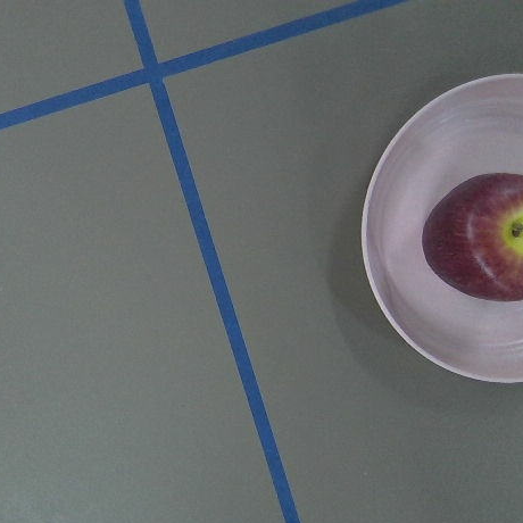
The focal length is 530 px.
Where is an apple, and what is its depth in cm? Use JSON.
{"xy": [487, 233], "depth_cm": 29.8}
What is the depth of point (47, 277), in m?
0.370
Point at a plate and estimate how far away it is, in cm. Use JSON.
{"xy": [489, 125], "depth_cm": 35.2}
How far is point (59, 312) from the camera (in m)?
0.371
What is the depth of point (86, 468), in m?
0.378
